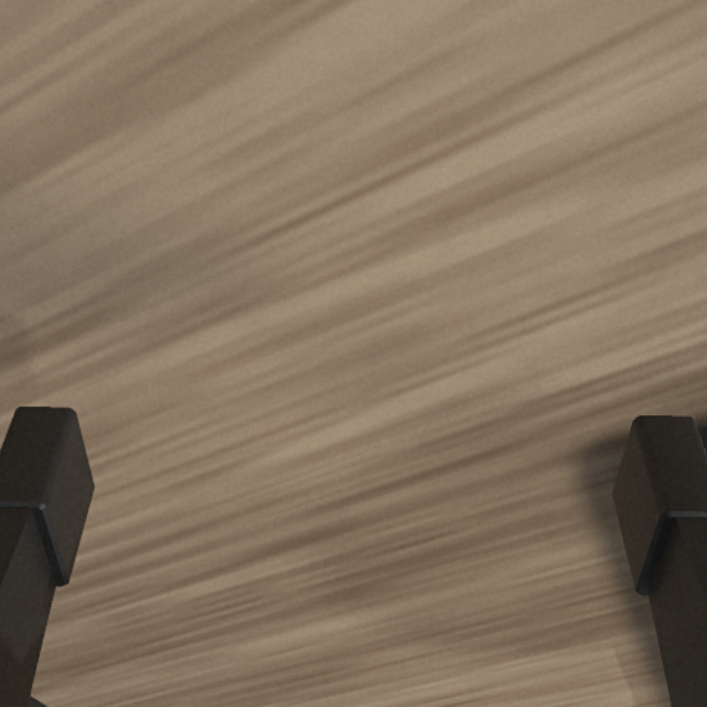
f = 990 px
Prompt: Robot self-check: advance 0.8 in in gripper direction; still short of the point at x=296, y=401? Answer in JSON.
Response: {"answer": true}

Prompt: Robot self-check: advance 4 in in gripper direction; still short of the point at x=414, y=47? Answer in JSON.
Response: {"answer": false}

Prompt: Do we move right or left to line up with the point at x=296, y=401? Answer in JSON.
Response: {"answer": "left"}

